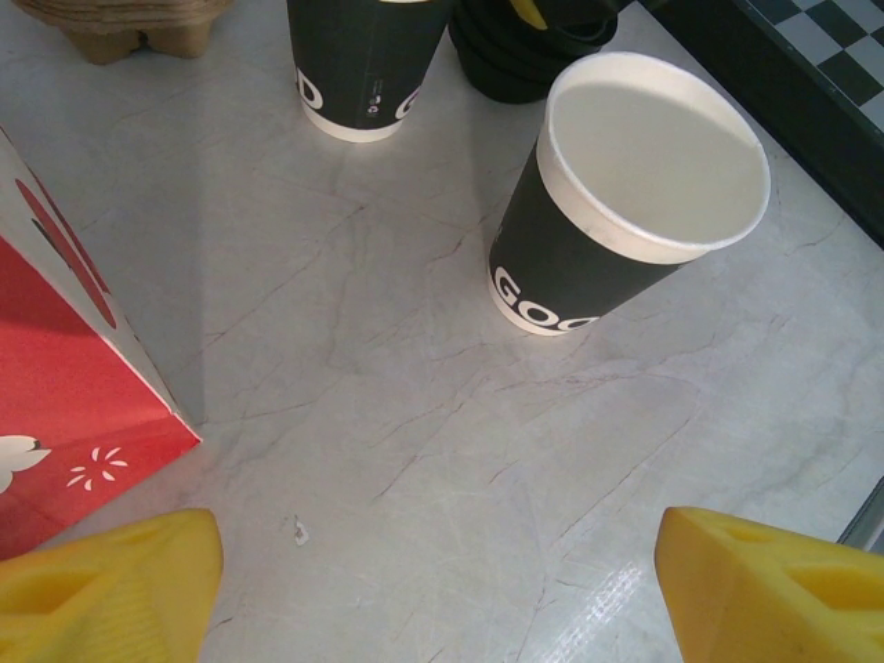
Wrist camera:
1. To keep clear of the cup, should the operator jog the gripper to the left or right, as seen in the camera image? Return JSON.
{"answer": "left"}
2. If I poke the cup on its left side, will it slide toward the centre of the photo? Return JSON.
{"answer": "no"}
